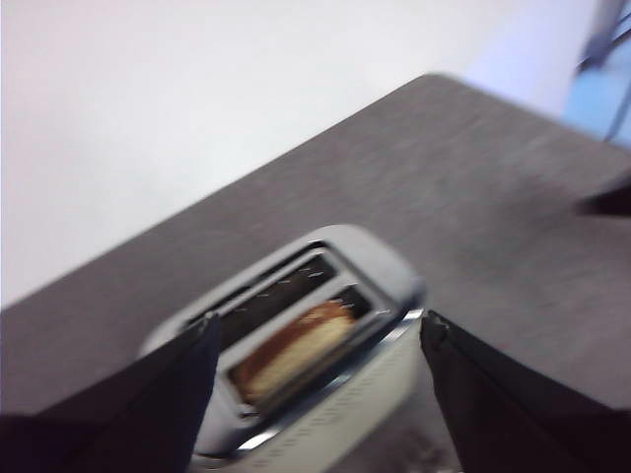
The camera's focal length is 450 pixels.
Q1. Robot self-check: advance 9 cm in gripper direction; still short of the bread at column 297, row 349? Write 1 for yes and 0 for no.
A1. 1

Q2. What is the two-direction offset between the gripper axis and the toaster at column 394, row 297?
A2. right 6.8 cm, down 12.9 cm

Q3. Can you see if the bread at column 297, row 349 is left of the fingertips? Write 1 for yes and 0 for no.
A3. 1

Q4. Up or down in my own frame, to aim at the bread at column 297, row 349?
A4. down

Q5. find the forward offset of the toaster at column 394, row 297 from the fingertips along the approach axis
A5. about 26.1 cm

